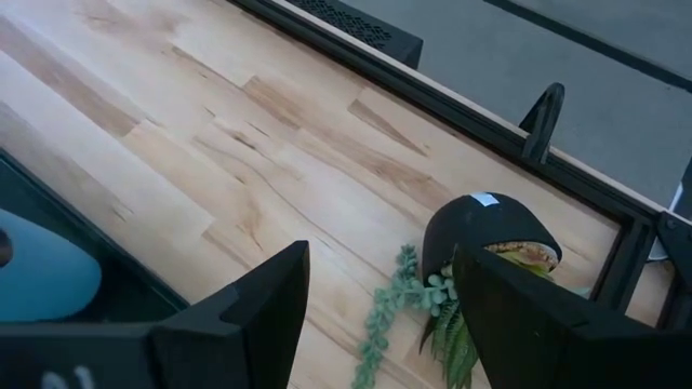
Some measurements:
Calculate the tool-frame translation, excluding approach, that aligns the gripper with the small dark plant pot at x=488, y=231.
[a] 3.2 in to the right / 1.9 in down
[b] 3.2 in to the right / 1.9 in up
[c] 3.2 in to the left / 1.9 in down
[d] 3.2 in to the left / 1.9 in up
[a] 3.2 in to the right / 1.9 in down
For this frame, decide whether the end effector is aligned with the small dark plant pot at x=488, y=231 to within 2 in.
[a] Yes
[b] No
[b] No
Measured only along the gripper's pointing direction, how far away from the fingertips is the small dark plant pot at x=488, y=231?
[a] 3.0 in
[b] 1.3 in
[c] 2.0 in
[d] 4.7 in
[d] 4.7 in
